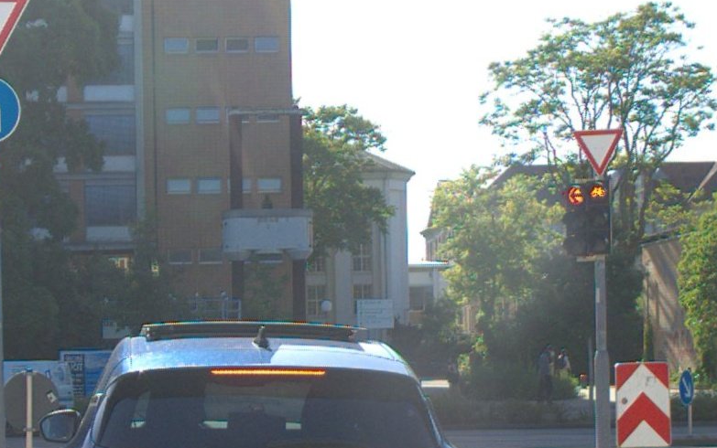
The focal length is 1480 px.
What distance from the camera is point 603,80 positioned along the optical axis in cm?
6817

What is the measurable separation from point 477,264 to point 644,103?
49.0 ft

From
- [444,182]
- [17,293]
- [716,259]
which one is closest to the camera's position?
[716,259]

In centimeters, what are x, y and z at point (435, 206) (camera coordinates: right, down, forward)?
(412, -88, 8066)

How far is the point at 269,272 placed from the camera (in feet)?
225

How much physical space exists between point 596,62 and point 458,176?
49.3ft

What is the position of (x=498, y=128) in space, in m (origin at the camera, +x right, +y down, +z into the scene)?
(6.70, -4.37, 72.63)

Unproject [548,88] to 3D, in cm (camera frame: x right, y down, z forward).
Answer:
(908, -614, 7226)

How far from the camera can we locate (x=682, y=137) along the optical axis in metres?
68.1

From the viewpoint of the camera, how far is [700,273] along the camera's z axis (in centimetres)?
4716

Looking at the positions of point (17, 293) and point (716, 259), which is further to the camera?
point (17, 293)

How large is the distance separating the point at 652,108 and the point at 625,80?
3.46m

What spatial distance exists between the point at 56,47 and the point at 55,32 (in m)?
1.71

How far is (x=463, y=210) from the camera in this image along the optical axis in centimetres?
8008

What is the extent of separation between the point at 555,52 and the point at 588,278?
1171 inches

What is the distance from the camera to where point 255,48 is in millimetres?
80574

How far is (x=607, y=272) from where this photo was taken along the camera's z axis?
130 ft

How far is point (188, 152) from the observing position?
261ft

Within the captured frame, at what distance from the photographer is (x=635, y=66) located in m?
69.8

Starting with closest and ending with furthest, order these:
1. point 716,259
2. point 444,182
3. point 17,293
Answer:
point 716,259 < point 17,293 < point 444,182

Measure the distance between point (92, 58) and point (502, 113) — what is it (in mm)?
22862
